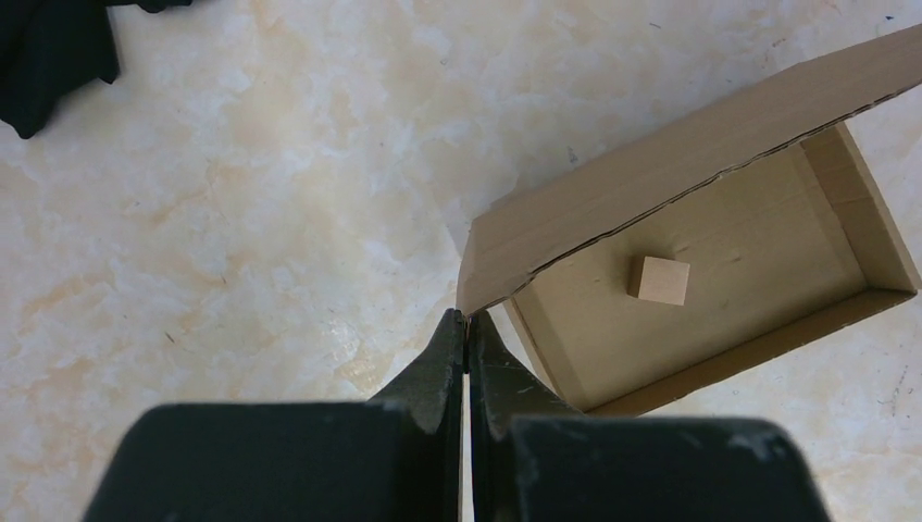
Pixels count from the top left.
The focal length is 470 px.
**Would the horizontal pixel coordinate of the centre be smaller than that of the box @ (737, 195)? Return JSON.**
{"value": "yes"}

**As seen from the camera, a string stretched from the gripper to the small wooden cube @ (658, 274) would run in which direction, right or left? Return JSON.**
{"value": "right"}

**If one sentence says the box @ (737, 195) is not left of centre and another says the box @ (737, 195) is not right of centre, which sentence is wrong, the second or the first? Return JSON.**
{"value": "the second"}

